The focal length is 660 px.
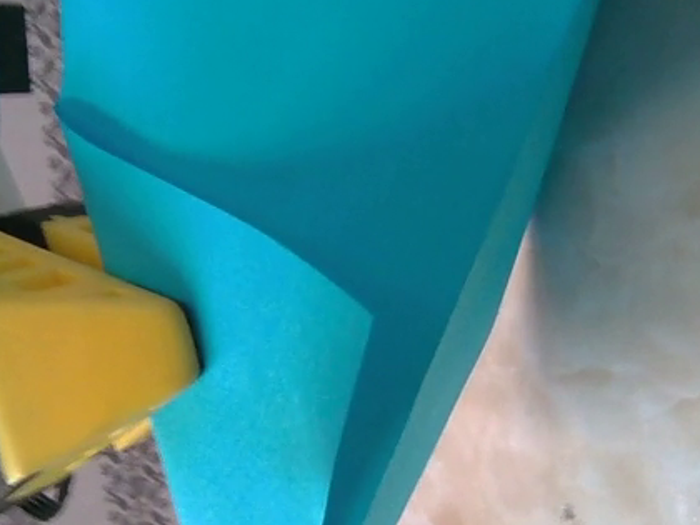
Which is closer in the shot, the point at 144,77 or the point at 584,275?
the point at 144,77

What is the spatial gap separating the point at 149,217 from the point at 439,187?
0.051 m

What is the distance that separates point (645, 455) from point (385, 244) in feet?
0.374

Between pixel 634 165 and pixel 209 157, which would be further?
pixel 634 165

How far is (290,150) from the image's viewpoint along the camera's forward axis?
0.104 meters

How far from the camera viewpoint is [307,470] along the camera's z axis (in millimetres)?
104

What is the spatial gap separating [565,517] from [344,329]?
14.0cm

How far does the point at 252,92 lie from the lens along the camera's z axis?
0.107 m

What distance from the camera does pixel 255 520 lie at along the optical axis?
0.368 ft

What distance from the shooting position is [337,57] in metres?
0.103

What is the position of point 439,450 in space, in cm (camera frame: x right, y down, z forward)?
(3.7, 7.8, 26.3)

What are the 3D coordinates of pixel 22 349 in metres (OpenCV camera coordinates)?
(-0.055, 0.015, 0.109)

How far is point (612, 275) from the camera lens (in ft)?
0.568

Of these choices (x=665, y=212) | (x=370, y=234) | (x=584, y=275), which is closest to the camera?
(x=370, y=234)

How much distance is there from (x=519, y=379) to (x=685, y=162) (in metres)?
0.090

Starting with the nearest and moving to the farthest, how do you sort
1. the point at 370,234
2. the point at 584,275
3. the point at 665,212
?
the point at 370,234, the point at 665,212, the point at 584,275

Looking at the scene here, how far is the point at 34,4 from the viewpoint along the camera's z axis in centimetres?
74.3

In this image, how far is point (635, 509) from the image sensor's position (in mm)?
173

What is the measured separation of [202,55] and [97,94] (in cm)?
2.2

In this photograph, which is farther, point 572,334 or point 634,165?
point 572,334

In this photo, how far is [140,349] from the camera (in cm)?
11.2

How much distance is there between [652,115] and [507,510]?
0.466ft

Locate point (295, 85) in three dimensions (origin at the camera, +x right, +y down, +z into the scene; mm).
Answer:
(-8, -27, 105)
